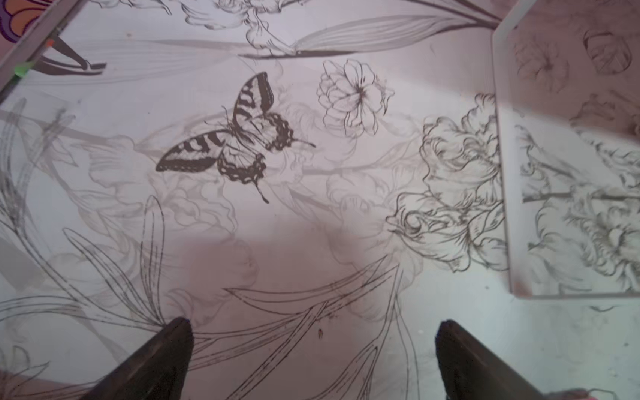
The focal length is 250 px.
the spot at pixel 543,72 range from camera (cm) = 21
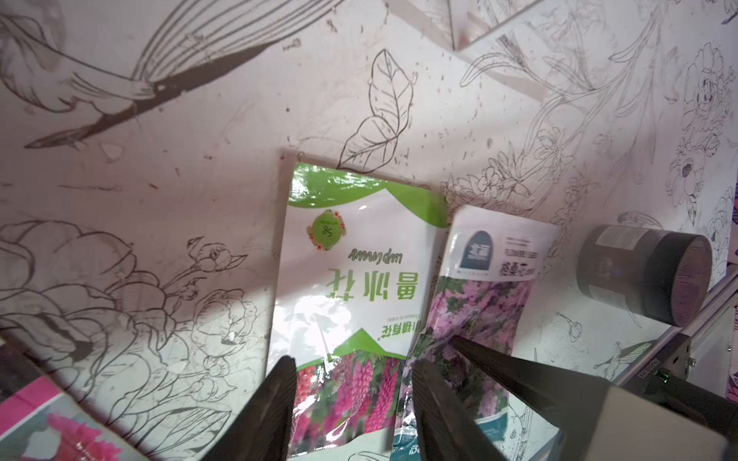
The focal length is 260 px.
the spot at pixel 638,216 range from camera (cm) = 27
